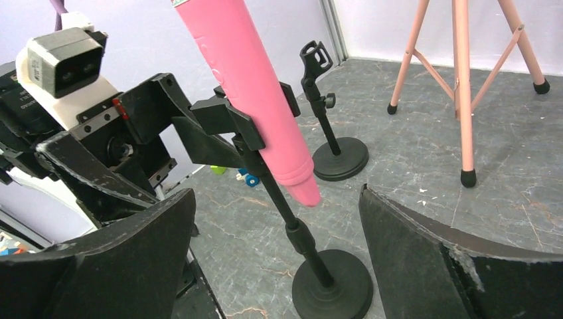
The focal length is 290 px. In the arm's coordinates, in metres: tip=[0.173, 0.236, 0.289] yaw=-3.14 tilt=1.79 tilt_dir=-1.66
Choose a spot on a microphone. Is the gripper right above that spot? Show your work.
Microphone: at (245, 86)
Going straight down, the gripper lands: below the picture
Offset right in the picture ≈ -0.003 m
Offset up in the picture ≈ 0.049 m
Picture right, in the arm's axes = (cos(yaw), sin(yaw)) = (cos(-3.14), sin(-3.14)) = (-1.000, -0.002)
Picture up, in the arm's axes = (-sin(yaw), cos(yaw)) = (0.002, -1.000)
Move = offset right × picture right + offset up × picture up = -0.003 × (-1.000, -0.002) + 0.049 × (0.002, -1.000) = (0.003, -0.049) m
Goal = tip + move = (0.173, 0.236) + (0.003, -0.049) = (0.176, 0.187) m
Length of the move = √(0.003² + (-0.049)²) = 0.049 m
Lined up (within 0.02 m)? 0.049 ≥ 0.02, so no
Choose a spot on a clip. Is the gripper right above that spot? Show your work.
Clip: at (310, 61)
Going straight down, the gripper lands: below the picture
Offset right in the picture ≈ 0.028 m
Offset up in the picture ≈ 0.346 m
Picture right, in the arm's axes = (cos(yaw), sin(yaw)) = (cos(-3.14), sin(-3.14)) = (-1.000, -0.002)
Picture up, in the arm's axes = (-sin(yaw), cos(yaw)) = (0.002, -1.000)
Move = offset right × picture right + offset up × picture up = 0.028 × (-1.000, -0.002) + 0.346 × (0.002, -1.000) = (-0.027, -0.346) m
Goal = tip + move = (0.173, 0.236) + (-0.027, -0.346) = (0.146, -0.110) m
Length of the move = √((-0.027)² + (-0.346)²) = 0.347 m
Lined up (within 0.02 m)? 0.347 ≥ 0.02, so no
